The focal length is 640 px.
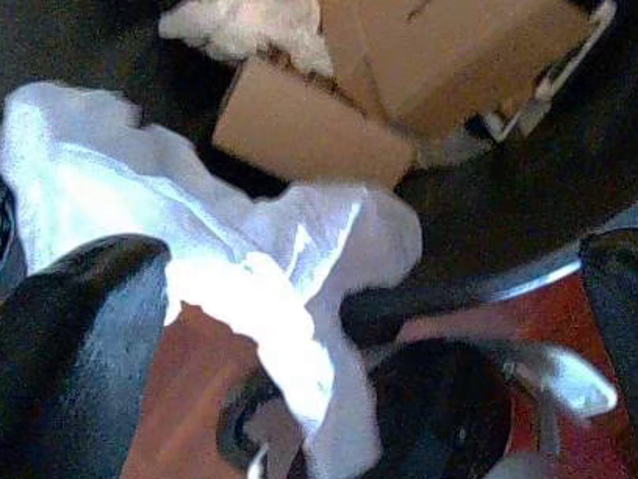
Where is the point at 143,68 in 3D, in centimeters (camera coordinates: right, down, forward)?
(-8.5, -8.3, 30.7)

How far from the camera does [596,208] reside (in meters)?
0.216

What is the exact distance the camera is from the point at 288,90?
271mm

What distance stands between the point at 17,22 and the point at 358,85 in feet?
0.475

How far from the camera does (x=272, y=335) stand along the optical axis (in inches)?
7.25

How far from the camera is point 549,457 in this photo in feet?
0.607

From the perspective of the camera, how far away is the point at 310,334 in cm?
18.3

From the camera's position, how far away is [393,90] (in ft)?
0.924

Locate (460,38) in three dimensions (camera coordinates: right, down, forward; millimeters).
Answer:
(58, -83, 254)

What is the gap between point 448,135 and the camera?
0.302m

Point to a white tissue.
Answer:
(246, 259)

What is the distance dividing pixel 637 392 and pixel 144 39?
29.0 centimetres

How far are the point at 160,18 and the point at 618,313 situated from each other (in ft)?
0.968

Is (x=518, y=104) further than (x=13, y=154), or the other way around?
(x=518, y=104)

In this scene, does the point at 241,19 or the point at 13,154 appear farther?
the point at 241,19

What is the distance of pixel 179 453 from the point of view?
704 mm

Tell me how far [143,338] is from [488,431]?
0.129 m

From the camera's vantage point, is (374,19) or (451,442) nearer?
(451,442)
